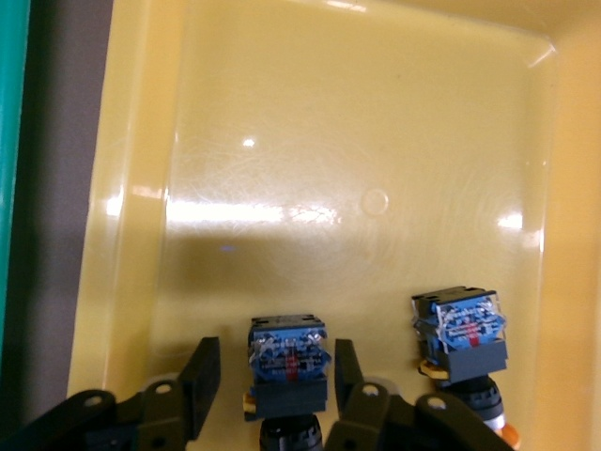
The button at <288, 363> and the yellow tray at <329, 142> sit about 4 inches from each other.
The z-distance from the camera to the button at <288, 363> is 6 inches.
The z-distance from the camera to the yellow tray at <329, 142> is 8 inches.
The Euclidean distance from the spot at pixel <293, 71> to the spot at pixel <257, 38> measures 1 inch.
